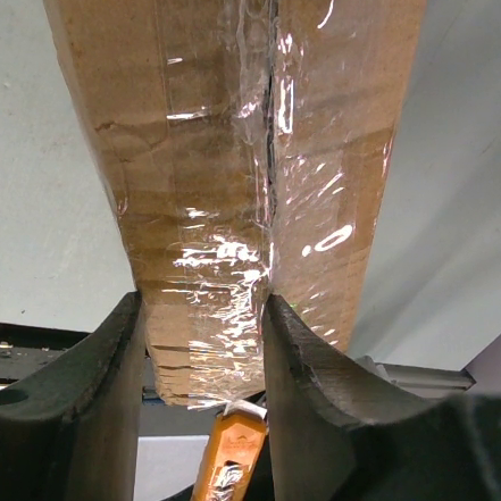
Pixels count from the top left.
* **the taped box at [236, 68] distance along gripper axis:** 1 cm
